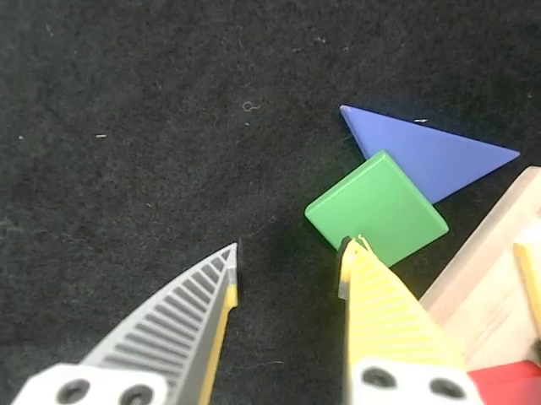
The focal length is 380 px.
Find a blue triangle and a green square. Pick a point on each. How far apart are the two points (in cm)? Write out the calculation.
Blue triangle: pixel (440, 160), depth ~ 13.8 cm
Green square: pixel (376, 204), depth ~ 13.6 cm
Offset in the image plane ~ 2.8 cm
Depth offset = 13.8 - 13.6 = 0.2 cm
Distance = sqrt(offset in the image plane**2 + depth offset**2) = sqrt(2.8**2 + 0.2**2) = 2.8 cm
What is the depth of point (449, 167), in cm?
13.9
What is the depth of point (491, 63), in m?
0.138
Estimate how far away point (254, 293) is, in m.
0.151
